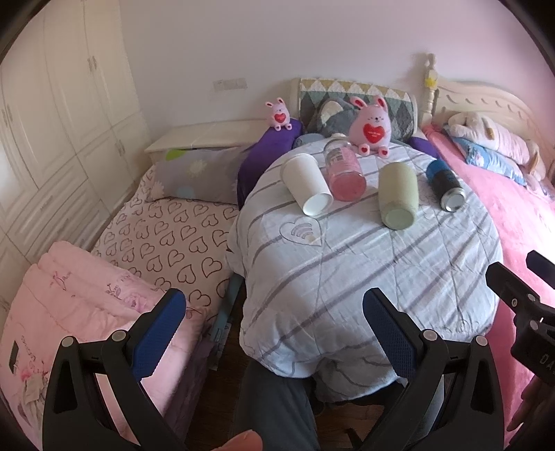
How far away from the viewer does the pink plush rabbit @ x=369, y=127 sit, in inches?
18.0 in
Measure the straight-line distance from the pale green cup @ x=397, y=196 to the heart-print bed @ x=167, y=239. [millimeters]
963 mm
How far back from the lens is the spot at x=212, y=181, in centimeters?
105.7 cm
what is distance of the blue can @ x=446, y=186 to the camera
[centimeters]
31.3 cm
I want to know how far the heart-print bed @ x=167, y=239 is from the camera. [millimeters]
939 mm
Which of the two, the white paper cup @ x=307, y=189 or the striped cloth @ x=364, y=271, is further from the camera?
the white paper cup
